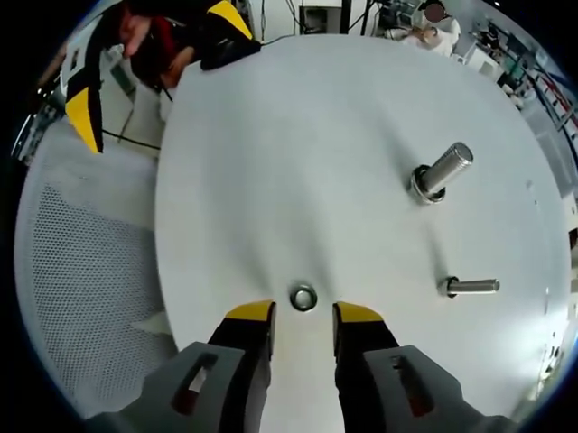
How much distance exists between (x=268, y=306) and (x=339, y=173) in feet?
0.376

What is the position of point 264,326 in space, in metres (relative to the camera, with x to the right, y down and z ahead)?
(-0.014, 0.047, 0.076)

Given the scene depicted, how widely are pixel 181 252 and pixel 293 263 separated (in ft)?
0.312

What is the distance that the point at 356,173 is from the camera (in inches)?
6.01

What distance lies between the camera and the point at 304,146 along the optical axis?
0.163m

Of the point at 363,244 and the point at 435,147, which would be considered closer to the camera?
the point at 363,244

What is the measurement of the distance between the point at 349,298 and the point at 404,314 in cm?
4.9

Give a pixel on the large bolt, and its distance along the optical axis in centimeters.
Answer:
[442, 172], 10.4 centimeters

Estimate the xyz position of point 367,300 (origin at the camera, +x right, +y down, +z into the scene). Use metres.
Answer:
(0.052, 0.058, 0.124)

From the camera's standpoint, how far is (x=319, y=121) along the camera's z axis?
17.2cm

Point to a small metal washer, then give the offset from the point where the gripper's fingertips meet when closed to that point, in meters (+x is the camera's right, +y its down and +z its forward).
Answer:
(302,296), offset (0.001, -0.009, 0.002)

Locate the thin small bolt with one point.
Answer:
[471, 287]

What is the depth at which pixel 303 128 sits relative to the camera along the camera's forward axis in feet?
0.555

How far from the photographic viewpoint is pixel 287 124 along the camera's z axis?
17.2 cm

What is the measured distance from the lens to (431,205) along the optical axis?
141 mm

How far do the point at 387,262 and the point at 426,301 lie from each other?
0.052m

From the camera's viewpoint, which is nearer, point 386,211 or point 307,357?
point 307,357

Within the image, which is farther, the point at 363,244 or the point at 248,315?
the point at 363,244

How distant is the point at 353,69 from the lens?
205mm

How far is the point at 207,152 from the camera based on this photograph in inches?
6.62
